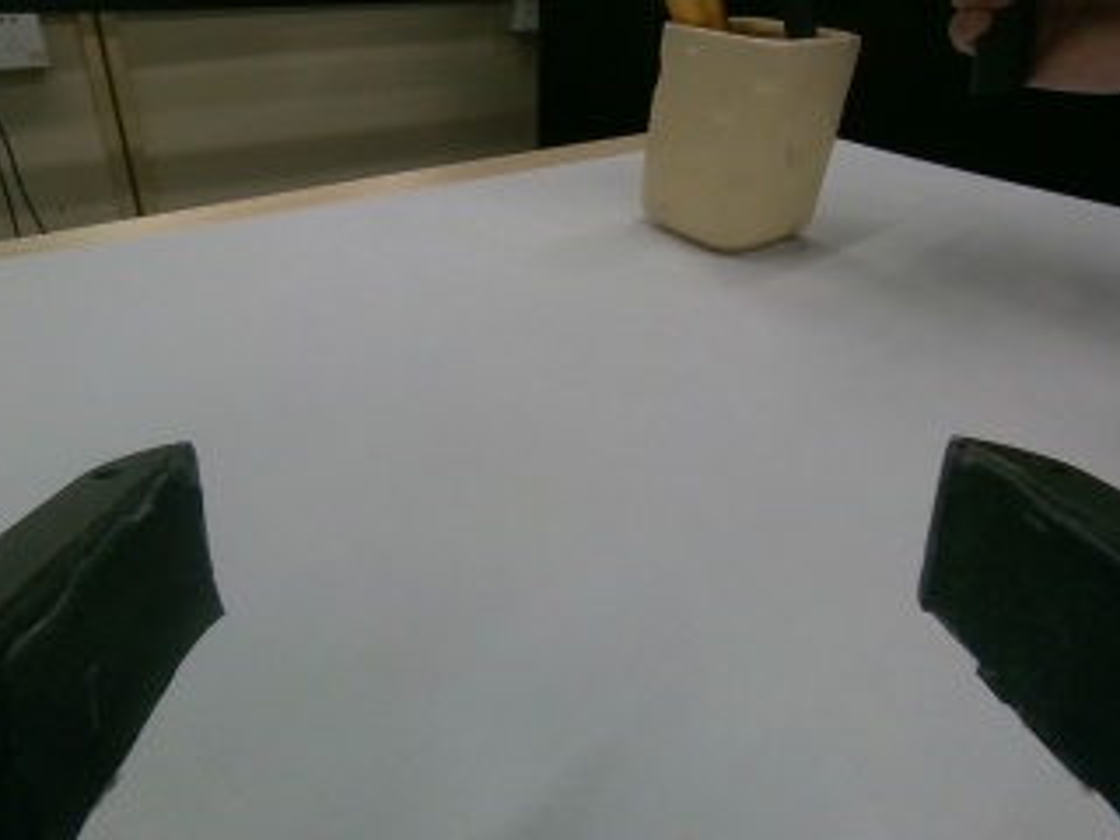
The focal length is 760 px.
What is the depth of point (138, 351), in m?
0.309
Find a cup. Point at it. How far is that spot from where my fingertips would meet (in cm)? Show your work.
Where the fingertips would meet: pixel (555, 471), depth ≈ 11.4 cm
Cup: pixel (750, 92), depth ≈ 37.1 cm
Ahead = object depth − fingertip depth = 37.1 − 11.4 = 25.7 cm
Right of the fingertips ≈ 11.8 cm
Down from the fingertips ≈ -16.9 cm
Distance = √(ahead² + right² + down²) = √(25.7² + 11.8² + (-16.9)²) = 32.9 cm
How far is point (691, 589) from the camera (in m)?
0.211
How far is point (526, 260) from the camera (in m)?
0.405
